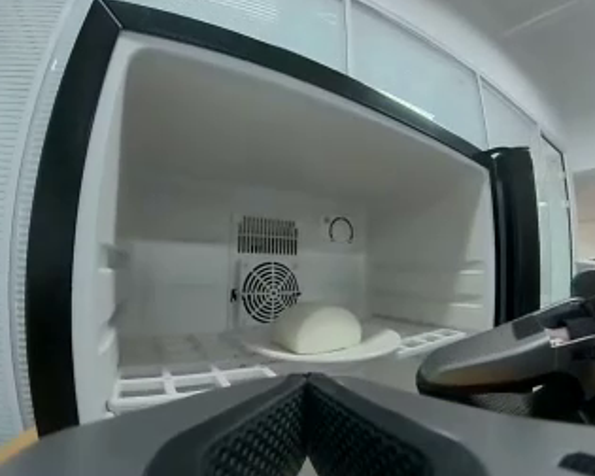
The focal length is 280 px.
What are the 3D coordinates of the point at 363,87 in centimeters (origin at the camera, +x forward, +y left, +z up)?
(18.9, -4.7, 10.9)

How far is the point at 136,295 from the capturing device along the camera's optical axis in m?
0.278

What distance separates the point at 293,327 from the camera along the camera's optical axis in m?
0.225

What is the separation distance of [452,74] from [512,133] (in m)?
0.759

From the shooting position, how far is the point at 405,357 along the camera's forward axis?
0.242 m

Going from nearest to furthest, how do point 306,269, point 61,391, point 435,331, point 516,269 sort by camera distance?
point 61,391, point 516,269, point 435,331, point 306,269

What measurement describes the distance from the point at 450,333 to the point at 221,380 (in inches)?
9.83

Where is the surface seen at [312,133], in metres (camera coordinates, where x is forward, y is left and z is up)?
(0.212, -0.011, 0.081)

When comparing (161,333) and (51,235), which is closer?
(51,235)

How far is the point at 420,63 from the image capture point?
4.206 feet

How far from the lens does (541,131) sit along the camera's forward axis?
2054 millimetres

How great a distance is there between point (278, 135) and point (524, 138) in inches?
99.35

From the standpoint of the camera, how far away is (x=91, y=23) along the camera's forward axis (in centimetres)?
10.3

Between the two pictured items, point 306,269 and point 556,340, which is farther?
point 306,269

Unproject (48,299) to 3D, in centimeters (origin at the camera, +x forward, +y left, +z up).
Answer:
(9.3, 10.1, -2.5)

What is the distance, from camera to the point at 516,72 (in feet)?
6.249

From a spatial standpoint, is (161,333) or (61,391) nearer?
(61,391)

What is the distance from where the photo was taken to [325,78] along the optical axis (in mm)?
172

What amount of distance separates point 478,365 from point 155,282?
0.297m

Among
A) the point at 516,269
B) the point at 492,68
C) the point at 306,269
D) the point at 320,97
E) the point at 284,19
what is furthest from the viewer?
the point at 492,68

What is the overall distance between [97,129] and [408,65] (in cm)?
154.0

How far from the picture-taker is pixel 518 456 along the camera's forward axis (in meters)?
0.045

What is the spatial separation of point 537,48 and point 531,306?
10.564ft
